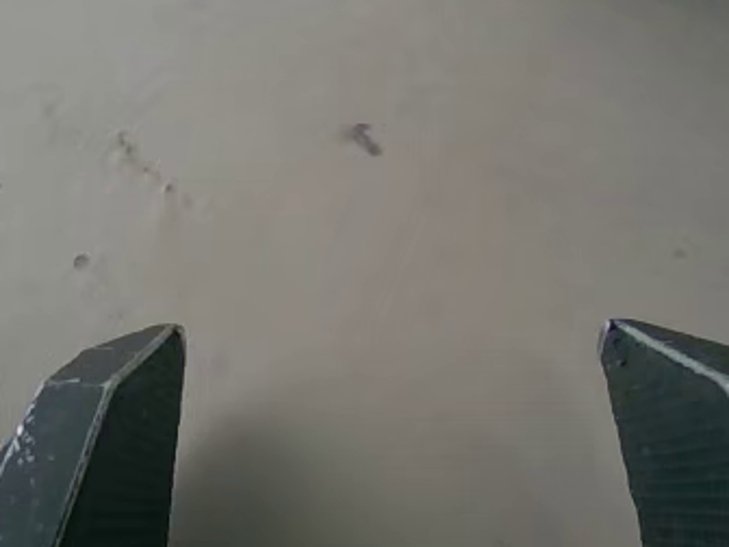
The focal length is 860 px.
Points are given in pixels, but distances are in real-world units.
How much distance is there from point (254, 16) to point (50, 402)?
0.404 feet

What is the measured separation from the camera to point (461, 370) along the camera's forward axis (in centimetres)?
12.3

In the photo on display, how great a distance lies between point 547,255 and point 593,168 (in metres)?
0.028

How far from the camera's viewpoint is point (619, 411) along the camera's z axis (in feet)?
0.352

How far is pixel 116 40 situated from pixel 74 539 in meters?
0.127

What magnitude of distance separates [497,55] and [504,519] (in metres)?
0.111

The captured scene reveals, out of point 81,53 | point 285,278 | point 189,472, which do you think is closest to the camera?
point 189,472

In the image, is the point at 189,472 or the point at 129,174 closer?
the point at 189,472

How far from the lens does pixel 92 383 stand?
8.0 cm

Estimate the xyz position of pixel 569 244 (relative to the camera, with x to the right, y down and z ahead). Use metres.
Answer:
(0.034, -0.005, 0.146)

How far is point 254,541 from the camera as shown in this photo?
0.100 metres

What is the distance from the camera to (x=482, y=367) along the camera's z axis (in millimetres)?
124

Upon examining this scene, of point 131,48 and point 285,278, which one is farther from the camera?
point 131,48

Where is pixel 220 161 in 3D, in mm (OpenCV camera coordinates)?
(-25, -19, 148)

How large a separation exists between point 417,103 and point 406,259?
0.142 feet

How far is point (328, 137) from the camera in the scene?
15.6cm

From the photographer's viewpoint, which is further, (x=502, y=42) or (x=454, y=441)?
(x=502, y=42)

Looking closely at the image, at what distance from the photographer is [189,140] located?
0.495ft

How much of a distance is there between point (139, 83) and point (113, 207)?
0.034 m

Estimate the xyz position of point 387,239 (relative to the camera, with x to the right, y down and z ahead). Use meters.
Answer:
(0.004, -0.005, 0.141)

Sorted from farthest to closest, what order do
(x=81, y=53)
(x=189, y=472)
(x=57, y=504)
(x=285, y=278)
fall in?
(x=81, y=53)
(x=285, y=278)
(x=189, y=472)
(x=57, y=504)

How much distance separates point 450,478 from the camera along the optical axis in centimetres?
11.0

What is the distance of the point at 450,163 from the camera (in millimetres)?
157
